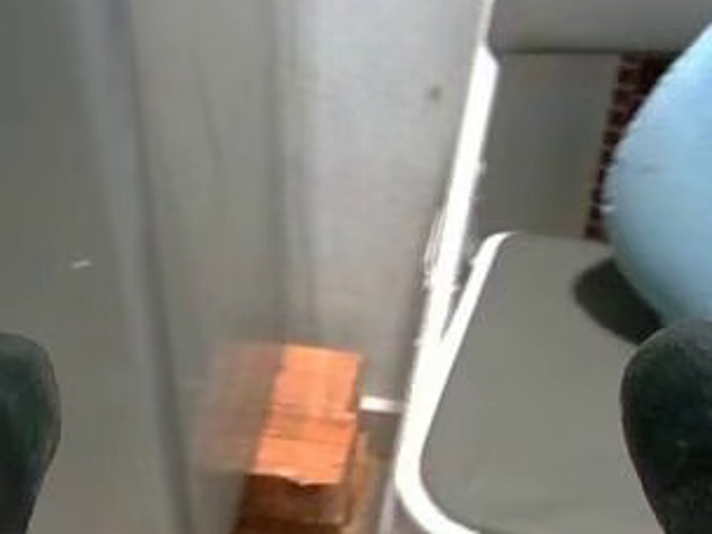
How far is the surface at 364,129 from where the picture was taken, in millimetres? 923 millimetres
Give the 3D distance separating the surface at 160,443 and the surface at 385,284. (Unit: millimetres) 484 millimetres
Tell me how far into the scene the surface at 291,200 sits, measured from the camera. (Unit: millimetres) 962 millimetres
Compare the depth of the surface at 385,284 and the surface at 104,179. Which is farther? The surface at 385,284
